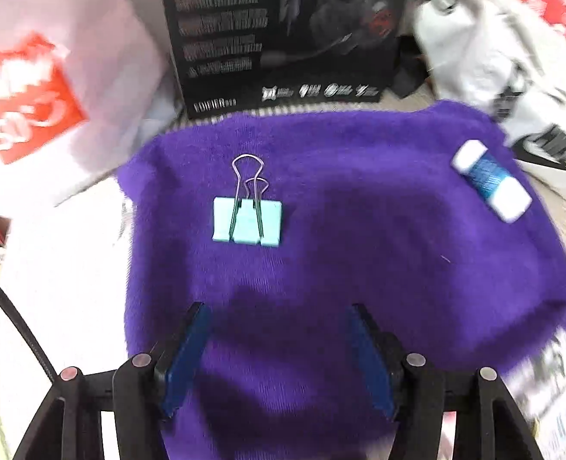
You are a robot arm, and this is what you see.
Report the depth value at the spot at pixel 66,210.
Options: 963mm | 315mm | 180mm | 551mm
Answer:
180mm
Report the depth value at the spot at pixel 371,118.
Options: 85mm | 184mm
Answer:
184mm
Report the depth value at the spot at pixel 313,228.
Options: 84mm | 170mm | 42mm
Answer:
170mm
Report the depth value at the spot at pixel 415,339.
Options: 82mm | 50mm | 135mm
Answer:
135mm
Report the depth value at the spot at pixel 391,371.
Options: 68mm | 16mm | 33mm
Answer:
68mm
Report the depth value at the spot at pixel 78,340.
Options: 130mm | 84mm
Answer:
130mm
